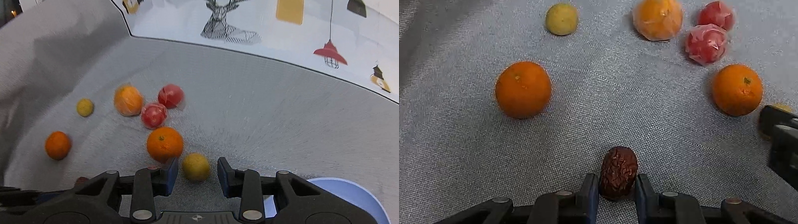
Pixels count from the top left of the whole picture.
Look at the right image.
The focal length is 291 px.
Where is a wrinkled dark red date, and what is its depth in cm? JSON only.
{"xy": [618, 177], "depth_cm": 15.2}
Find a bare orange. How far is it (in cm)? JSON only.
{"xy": [523, 95], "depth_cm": 17.8}
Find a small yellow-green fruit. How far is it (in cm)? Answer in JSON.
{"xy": [561, 18], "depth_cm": 21.7}
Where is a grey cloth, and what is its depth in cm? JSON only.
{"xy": [431, 5], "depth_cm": 16.4}
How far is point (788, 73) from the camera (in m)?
0.235
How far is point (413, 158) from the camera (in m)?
0.164
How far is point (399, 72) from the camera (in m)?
0.166
